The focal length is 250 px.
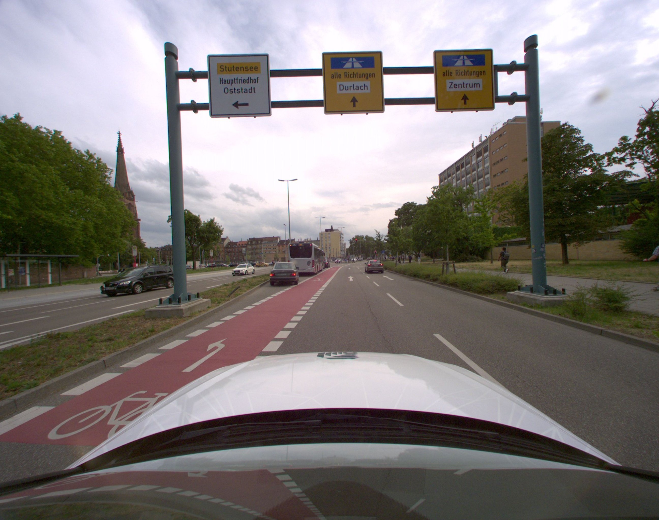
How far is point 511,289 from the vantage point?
9281mm

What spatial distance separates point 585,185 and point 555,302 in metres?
18.0

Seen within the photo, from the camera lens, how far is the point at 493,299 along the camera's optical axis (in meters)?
8.12

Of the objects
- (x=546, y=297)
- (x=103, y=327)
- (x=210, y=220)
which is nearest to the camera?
(x=103, y=327)

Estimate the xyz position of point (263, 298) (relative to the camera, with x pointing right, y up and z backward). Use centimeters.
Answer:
(-286, -160, -996)

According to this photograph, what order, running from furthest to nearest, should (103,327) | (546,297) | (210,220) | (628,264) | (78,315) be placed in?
(210,220) > (628,264) > (78,315) > (546,297) > (103,327)

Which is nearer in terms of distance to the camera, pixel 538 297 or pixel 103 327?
pixel 103 327

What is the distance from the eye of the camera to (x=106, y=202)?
34.3 meters

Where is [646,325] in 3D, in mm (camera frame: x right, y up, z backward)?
(6268, -1329, -4945)

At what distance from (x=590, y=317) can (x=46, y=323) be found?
46.7 feet

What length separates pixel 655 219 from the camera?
18243 millimetres

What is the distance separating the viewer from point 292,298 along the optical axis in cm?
987

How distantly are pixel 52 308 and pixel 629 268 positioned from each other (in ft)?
96.5

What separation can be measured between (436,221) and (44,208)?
125ft

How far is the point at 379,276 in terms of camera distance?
71.6 ft

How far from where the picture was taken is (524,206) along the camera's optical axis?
67.5 ft

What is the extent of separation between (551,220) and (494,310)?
693 inches

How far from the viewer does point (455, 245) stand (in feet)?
129

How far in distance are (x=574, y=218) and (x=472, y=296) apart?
15.2 meters

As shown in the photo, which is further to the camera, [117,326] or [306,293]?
[306,293]

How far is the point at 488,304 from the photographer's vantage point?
783 centimetres

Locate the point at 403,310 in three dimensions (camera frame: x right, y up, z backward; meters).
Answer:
(2.02, -1.50, -7.20)
